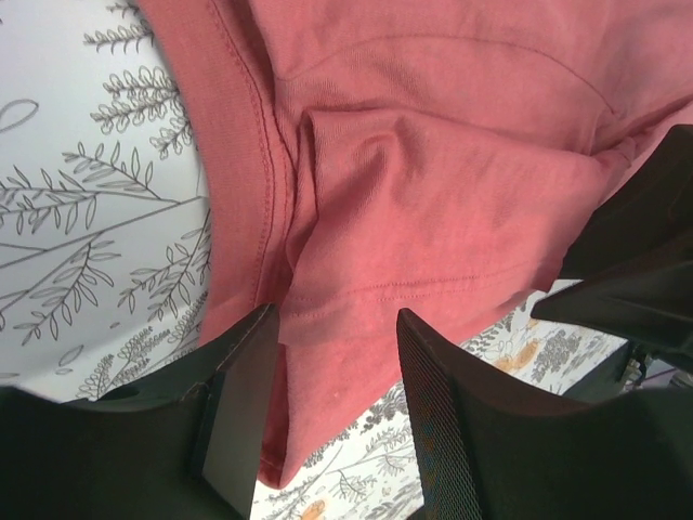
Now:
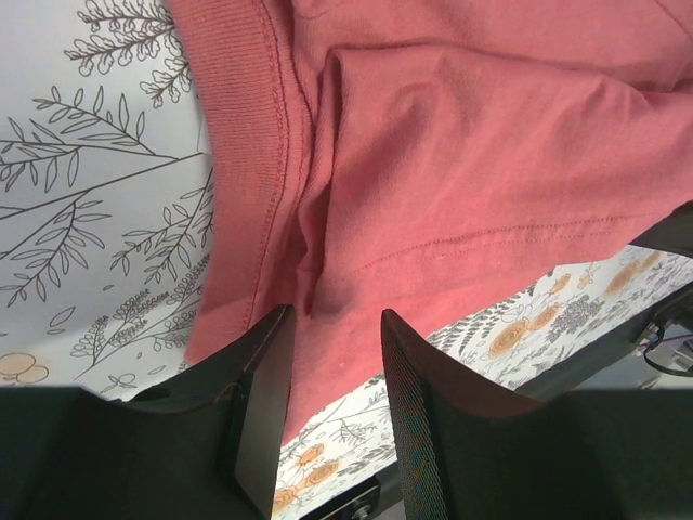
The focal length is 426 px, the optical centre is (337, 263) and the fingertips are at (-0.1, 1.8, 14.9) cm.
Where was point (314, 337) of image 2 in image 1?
[307, 365]
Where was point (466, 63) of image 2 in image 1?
[416, 126]
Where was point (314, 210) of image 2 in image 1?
[299, 244]
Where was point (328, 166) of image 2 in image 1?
[309, 204]
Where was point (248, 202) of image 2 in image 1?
[241, 238]
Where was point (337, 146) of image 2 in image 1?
[315, 188]
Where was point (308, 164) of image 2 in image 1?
[291, 203]
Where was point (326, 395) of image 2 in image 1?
[323, 428]
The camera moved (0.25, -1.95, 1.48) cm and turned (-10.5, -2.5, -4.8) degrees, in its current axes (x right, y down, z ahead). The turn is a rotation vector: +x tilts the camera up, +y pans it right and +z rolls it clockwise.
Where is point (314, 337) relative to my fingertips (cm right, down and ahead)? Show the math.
Same point in image 1: (307, 365)
Lens distortion: small
Without the rotation = (307, 365) rotated by (10.5, 2.5, 4.8) degrees = (321, 283)
Shift in y = 283 - 337 = -54 px
Pixels from centre = 283 - 263 = 20 px
Depth = (focal length × move down - pixels from centre × move ahead) / shift = (426 × (-1.95) - 20 × 1.48) / (-54) = (-830.7 - 29.6) / (-54) = -860.3 / (-54) = 15.9 cm
Right of the camera = (x - centre x) × depth / focal length = (314 - 337) × 15.9 / 426 = -0.9 cm
Down from the camera = (y - centre y) × depth / focal length = (337 - 263) × 15.9 / 426 = 2.8 cm
Offset = (right, down, depth) - fingertips = (-0.9, 2.8, 15.9) - (-0.1, 1.8, 14.9) = (-0.8, 1.0, 1.0) cm
Would the fingertips close on that exact spot? maybe
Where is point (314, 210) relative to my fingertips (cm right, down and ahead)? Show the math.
Same point in image 1: (299, 244)
Lens distortion: small
Without the rotation = (299, 244) rotated by (10.5, 2.5, 4.8) degrees = (322, 162)
Shift in y = 162 - 210 = -48 px
Pixels from centre = 162 - 263 = -101 px
Depth = (focal length × move down - pixels from centre × move ahead) / shift = (426 × (-1.95) - (-101) × 1.48) / (-48) = (-830.7 - (-149.48)) / (-48) = -681.22 / (-48) = 14.2 cm
Right of the camera = (x - centre x) × depth / focal length = (314 - 337) × 14.2 / 426 = -0.8 cm
Down from the camera = (y - centre y) × depth / focal length = (210 - 263) × 14.2 / 426 = -1.8 cm
Offset = (right, down, depth) - fingertips = (-0.8, -1.8, 14.2) - (-0.1, 1.8, 14.9) = (-0.7, -3.6, -0.7) cm
Would the fingertips close on that exact spot? no
